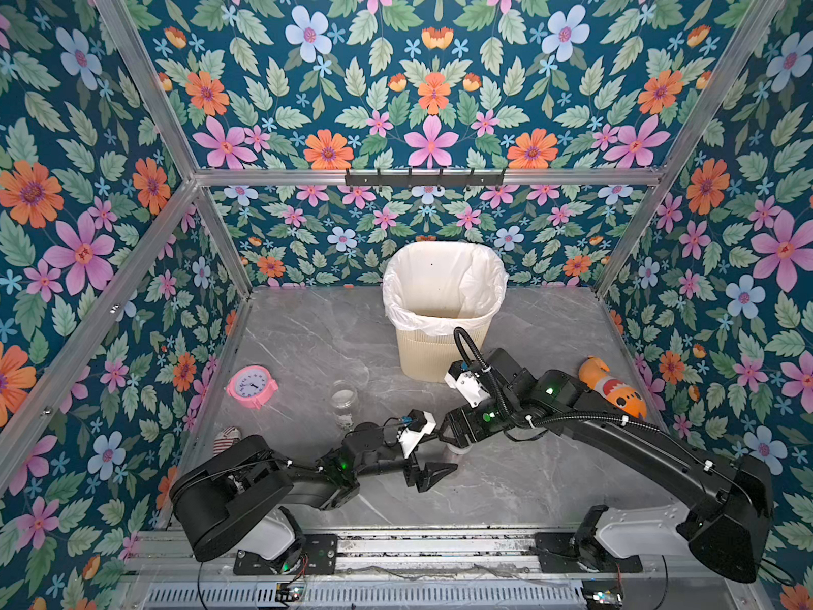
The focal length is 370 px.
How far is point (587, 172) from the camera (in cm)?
96.0
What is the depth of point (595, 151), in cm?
91.2
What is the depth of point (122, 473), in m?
0.745
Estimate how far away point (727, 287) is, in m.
0.793
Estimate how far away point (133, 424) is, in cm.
79.3
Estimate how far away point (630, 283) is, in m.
1.129
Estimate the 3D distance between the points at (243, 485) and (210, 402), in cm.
60.5
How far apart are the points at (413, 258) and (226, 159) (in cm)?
52.4
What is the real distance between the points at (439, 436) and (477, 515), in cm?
23.8
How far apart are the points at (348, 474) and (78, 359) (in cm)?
48.2
